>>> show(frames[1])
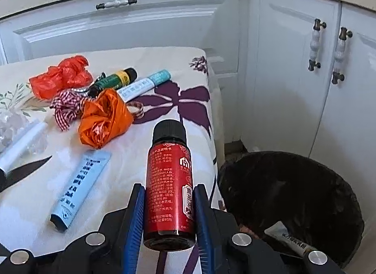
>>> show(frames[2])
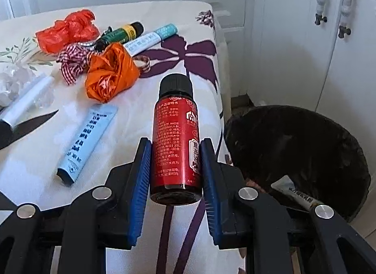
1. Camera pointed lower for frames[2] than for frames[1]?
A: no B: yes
B
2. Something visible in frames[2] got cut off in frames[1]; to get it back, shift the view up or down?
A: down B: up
A
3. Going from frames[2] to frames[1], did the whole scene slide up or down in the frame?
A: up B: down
B
